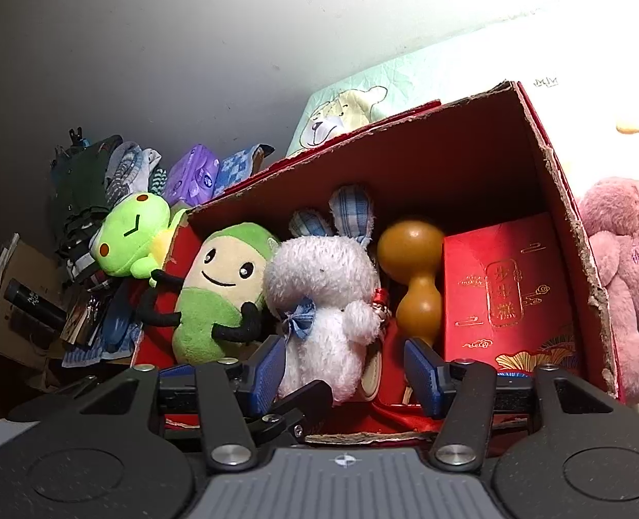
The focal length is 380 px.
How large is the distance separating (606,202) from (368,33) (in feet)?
1.614

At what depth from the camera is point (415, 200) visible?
0.280 m

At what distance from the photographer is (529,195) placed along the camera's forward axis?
24.9 cm

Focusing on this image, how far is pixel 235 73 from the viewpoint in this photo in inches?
25.54

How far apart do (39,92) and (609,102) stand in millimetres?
1148

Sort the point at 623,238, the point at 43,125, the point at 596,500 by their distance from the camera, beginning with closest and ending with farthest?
the point at 596,500
the point at 623,238
the point at 43,125

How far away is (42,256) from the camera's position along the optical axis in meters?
1.008

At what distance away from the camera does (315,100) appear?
627 mm

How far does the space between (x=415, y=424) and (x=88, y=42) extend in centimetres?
87.4

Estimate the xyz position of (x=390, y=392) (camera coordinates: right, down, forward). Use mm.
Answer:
(51, 98, 265)

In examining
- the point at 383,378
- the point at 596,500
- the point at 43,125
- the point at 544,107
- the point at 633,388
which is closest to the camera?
the point at 596,500

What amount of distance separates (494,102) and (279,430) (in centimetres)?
21.2

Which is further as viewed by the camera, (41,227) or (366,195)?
(41,227)

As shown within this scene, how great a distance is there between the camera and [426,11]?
19.08 inches

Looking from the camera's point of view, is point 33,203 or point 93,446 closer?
point 93,446

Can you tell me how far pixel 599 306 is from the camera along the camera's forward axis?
0.106 meters

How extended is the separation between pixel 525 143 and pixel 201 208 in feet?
0.865

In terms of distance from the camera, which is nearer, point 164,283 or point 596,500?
point 596,500

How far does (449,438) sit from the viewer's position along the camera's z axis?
0.061 metres

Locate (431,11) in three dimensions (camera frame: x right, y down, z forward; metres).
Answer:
(0.166, -0.383, 0.483)

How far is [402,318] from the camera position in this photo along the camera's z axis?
0.264m

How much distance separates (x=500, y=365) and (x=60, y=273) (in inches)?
47.08

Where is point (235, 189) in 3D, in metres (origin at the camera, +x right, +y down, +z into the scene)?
(-0.071, -0.058, 0.310)
